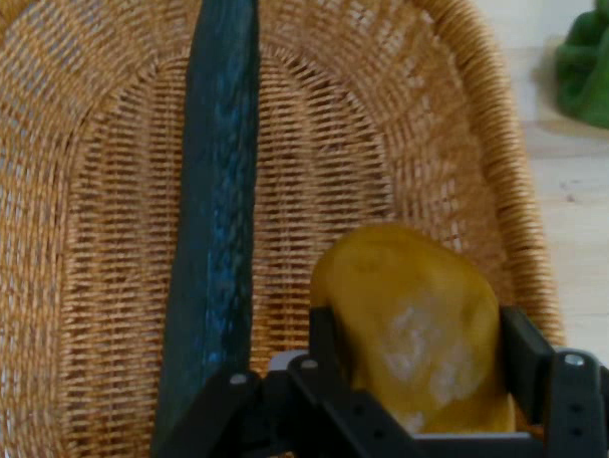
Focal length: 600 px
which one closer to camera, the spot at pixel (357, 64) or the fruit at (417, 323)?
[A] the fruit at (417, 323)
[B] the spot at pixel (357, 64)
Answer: A
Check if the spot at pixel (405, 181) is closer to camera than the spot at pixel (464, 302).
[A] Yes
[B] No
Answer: B
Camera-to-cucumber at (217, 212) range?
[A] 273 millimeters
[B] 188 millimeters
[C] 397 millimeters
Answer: A
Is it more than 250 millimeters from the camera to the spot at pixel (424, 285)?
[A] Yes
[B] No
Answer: B
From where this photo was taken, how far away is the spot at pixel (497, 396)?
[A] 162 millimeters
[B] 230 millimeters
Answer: A
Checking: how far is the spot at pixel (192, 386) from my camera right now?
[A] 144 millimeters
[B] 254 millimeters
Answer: B
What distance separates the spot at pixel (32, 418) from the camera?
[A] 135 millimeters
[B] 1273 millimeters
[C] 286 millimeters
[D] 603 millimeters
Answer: C
